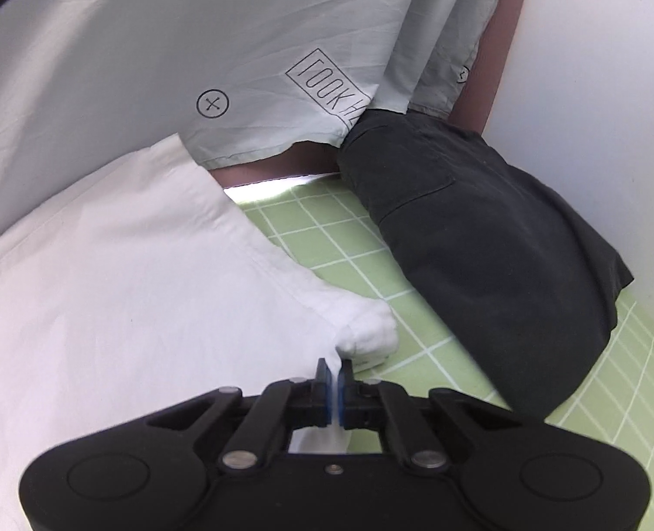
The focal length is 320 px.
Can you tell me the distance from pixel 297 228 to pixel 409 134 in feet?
0.404

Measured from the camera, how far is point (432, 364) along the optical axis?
17.8 centimetres

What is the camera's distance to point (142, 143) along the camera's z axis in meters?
0.227

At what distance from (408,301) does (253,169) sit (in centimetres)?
18.6

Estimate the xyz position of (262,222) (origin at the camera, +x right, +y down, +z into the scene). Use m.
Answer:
(-0.054, -0.037, 0.271)

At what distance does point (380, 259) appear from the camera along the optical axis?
0.815 ft

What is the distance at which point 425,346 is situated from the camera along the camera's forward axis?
0.619 feet

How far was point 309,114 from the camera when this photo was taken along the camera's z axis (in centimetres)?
26.4

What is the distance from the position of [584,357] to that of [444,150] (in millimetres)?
204

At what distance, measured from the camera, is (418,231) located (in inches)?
8.80

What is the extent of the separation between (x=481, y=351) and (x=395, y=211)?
11.7cm

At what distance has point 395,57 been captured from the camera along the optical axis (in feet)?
0.880

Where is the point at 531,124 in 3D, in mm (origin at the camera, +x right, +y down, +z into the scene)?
(255, -184, 324)

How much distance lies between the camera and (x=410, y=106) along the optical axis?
0.335 metres

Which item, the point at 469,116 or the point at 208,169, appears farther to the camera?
the point at 469,116

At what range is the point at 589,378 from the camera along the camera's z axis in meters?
0.173

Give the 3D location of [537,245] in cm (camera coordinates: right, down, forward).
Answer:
(16.7, -1.8, 21.8)

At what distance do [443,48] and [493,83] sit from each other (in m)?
0.099

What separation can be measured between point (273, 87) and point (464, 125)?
0.273 m

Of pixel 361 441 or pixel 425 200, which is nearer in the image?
pixel 361 441

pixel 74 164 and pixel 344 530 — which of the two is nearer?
pixel 344 530

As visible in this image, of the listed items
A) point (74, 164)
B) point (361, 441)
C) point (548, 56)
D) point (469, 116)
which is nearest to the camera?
point (361, 441)

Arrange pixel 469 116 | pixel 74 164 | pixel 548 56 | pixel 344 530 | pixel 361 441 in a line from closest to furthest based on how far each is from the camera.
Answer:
1. pixel 344 530
2. pixel 361 441
3. pixel 74 164
4. pixel 548 56
5. pixel 469 116
